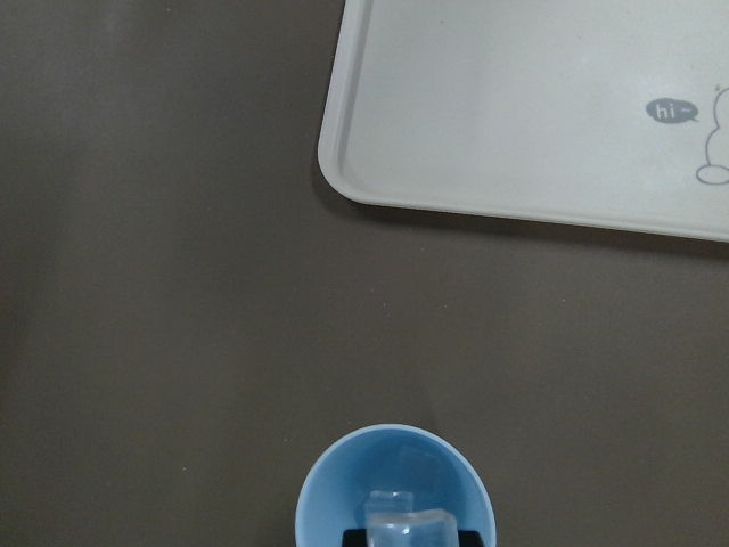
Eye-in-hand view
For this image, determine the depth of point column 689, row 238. I'd say 29.1 centimeters.
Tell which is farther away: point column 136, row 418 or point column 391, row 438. Point column 136, row 418 sits farther back.
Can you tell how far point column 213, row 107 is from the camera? That's 34.9 centimeters.
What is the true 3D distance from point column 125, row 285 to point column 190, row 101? Straight line: 12.9 centimeters.
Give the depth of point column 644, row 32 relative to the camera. Its depth is about 32.0 centimeters.
